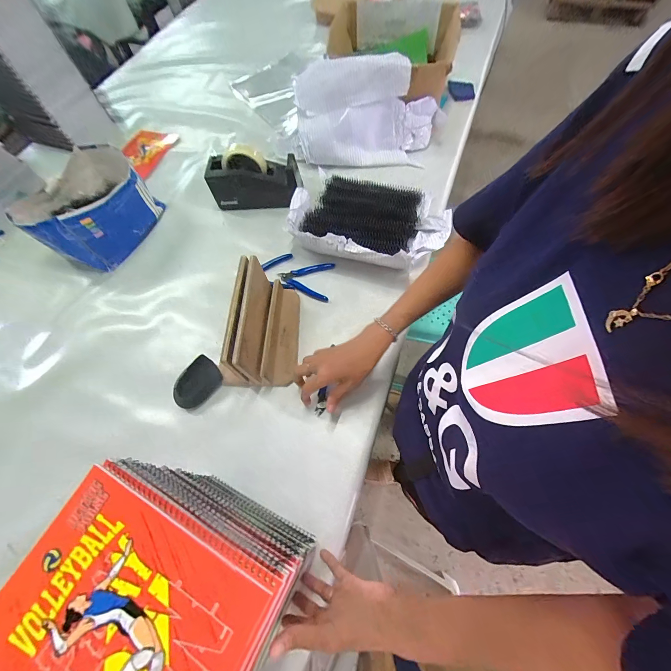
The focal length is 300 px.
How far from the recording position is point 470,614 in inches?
11.78

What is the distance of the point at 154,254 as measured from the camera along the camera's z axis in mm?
668

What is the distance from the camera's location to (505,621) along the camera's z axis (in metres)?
0.289

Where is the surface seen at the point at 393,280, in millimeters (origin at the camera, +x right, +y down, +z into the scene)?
(118, -110, 600)

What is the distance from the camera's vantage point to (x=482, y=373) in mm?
270

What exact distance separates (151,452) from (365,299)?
1.522 ft

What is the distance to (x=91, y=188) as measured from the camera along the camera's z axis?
2.238ft

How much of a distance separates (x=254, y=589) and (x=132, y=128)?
1.177m

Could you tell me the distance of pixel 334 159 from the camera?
0.718m

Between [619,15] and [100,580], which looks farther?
[619,15]

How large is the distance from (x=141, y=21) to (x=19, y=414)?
182.8cm

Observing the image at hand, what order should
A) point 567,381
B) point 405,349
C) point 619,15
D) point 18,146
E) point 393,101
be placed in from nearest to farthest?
point 567,381, point 405,349, point 393,101, point 18,146, point 619,15

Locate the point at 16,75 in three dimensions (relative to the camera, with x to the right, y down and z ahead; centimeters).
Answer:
(-69.5, -56.5, 64.8)

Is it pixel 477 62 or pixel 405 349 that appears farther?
pixel 477 62

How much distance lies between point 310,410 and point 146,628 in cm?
31.6

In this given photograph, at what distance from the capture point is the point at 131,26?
1.472 m

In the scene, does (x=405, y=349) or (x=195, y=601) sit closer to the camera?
(x=195, y=601)

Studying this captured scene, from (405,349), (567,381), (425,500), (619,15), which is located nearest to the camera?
(567,381)

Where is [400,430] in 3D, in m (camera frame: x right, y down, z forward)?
(0.098, 0.143, 0.449)

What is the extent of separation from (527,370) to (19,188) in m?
1.089

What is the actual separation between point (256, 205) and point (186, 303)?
0.278m

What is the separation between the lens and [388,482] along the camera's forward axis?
113.8 centimetres

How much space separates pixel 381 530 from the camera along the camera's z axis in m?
1.096
